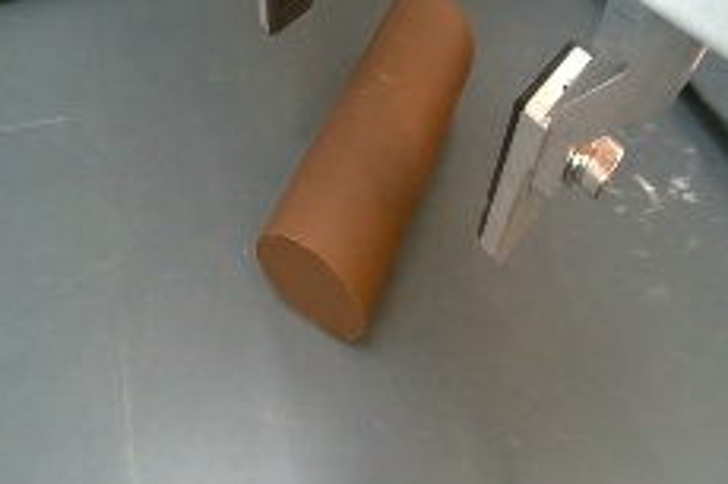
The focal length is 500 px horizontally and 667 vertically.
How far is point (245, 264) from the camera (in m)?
0.186
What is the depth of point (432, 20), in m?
0.187
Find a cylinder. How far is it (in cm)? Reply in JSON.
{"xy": [327, 248], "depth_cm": 14.4}
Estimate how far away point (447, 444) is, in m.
0.159
